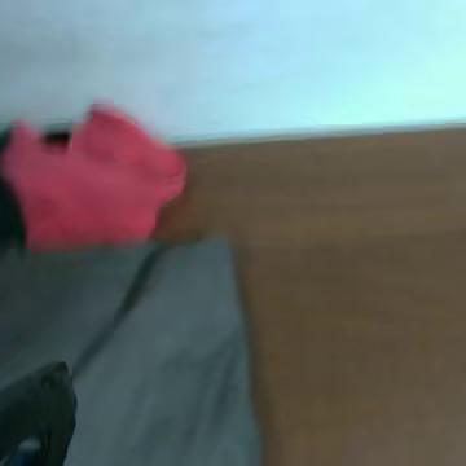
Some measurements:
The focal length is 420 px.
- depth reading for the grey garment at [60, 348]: 318 millimetres
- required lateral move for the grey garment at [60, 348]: left
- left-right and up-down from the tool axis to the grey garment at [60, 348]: left by 167 millimetres, down by 146 millimetres
